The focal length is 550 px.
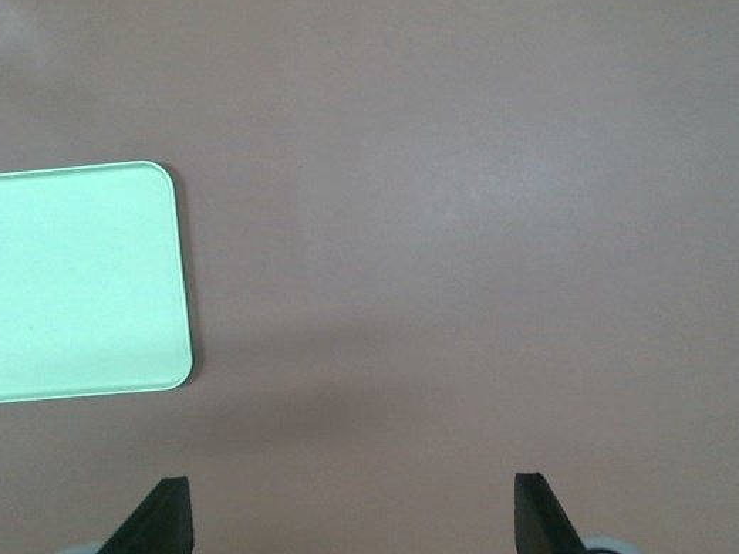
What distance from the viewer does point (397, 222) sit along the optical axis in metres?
0.63

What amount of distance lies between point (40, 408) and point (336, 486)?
1.201 ft

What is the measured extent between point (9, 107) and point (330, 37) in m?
0.38

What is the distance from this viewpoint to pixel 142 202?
641 mm

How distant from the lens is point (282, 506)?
2.151ft

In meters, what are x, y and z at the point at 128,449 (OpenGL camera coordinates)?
(-0.288, -0.207, -0.663)

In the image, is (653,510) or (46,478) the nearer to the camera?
(653,510)

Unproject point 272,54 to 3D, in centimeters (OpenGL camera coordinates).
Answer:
(-10.9, 25.1, -62.5)

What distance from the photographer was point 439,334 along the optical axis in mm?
632

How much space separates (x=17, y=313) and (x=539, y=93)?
2.147 ft

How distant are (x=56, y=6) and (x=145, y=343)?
1.303ft

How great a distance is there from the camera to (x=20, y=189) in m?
0.65

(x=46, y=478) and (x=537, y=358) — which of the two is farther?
(x=46, y=478)

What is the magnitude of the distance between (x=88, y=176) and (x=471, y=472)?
56.1 centimetres

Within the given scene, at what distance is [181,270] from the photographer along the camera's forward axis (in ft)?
2.11

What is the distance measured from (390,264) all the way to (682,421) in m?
0.39

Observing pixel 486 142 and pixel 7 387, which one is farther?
pixel 7 387

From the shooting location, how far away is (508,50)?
60.9 cm

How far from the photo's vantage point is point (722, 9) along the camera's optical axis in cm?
59.2

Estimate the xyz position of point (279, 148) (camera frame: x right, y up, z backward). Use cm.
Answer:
(-10.2, 14.6, -63.1)

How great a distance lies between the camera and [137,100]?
0.64m
